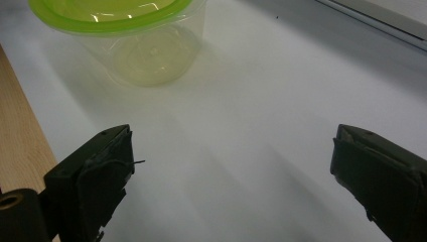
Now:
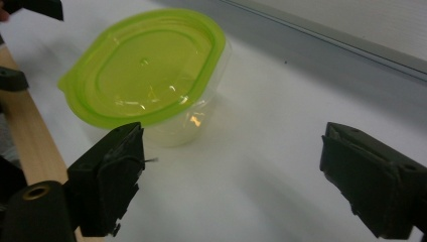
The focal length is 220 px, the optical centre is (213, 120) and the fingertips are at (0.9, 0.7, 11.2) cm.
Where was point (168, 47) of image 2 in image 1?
out of view
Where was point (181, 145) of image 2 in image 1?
[158, 85]
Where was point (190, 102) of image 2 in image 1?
[169, 14]
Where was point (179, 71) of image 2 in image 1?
out of view
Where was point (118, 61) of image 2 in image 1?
out of view
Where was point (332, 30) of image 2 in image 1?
out of view
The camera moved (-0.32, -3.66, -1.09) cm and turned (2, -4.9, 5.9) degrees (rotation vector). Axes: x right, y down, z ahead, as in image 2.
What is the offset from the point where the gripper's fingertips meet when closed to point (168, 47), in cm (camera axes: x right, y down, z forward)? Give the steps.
In image 1: out of view, so can't triangulate
Estimated depth ≈ 15.0 cm
Right of the camera = (x - centre x) · depth / focal length = (168 - 213) · 15.0 / 220 = -3.1 cm
Down from the camera = (y - centre y) · depth / focal length = (47 - 120) · 15.0 / 220 = -5.0 cm
From the fingertips = (right, down, depth) - fingertips = (-3.1, -5.0, 15.0) - (0.9, 0.7, 11.2) = (-4.0, -5.7, 3.8) cm
If I closed now, would that point be between the fingertips? no
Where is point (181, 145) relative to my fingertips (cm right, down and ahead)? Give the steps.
In image 1: (158, 85)
Lens distortion: small
With the camera's turn undone = (158, 85) rotated by (-2, 4.9, -5.9) degrees = (175, 98)
Parallax in y = 98 - 145 = -47 px
Pixels from centre = 98 - 120 = -22 px
Depth = (focal length · move down - pixels from centre · move ahead) / parallax = (220 · (-3.66) - (-22) · (-1.09)) / (-47) = (-805.2 - 23.98) / (-47) = -829.18 / (-47) = 17.6 cm
Right of the camera = (x - centre x) · depth / focal length = (181 - 213) · 17.6 / 220 = -2.6 cm
Down from the camera = (y - centre y) · depth / focal length = (145 - 120) · 17.6 / 220 = 2.0 cm
From the fingertips = (right, down, depth) - fingertips = (-2.6, 2.0, 17.6) - (0.9, 0.7, 11.2) = (-3.5, 1.3, 6.4) cm
If I closed now, would that point be between the fingertips? no
